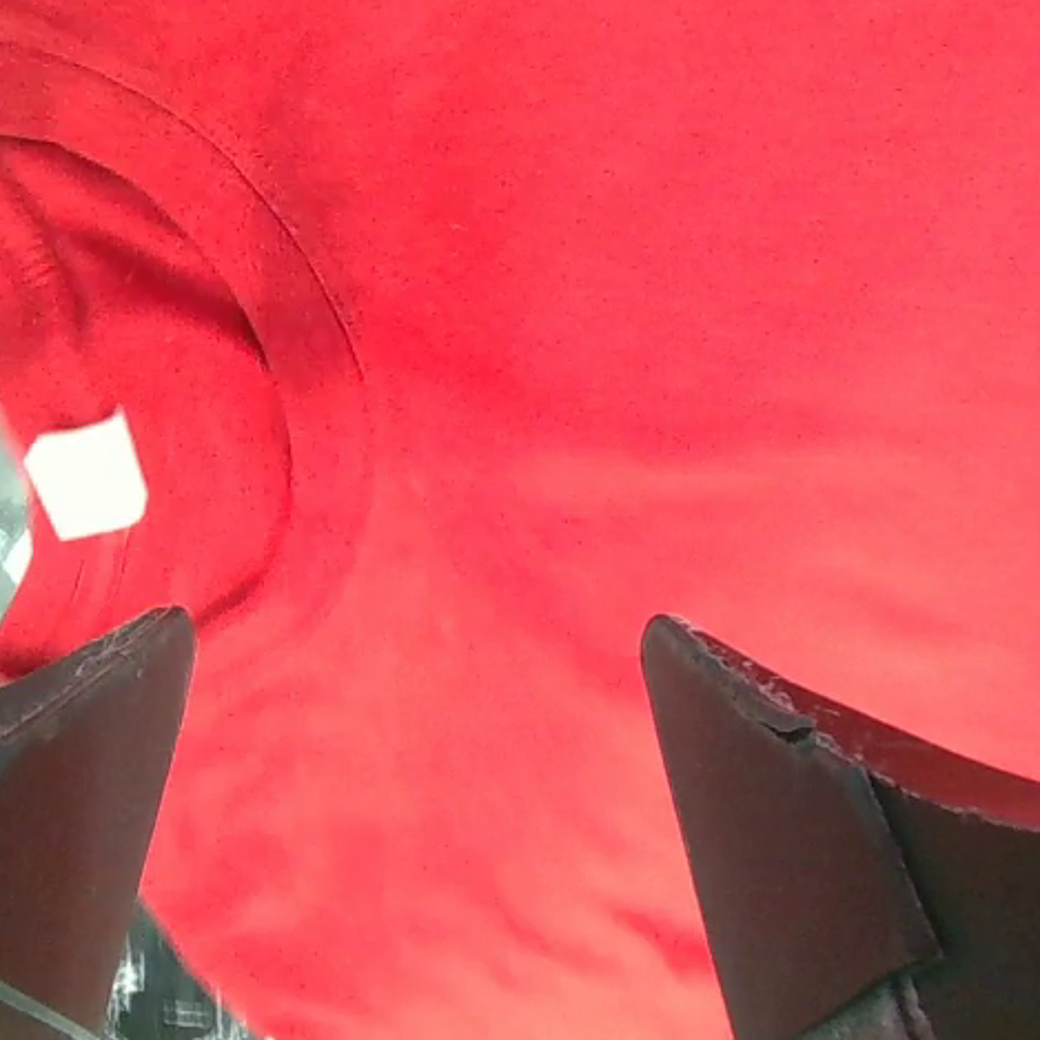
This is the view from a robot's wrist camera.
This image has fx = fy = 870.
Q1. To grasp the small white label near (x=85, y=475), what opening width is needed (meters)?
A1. 0.024

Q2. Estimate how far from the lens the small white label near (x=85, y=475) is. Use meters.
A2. 0.206

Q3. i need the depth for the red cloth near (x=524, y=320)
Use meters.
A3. 0.214

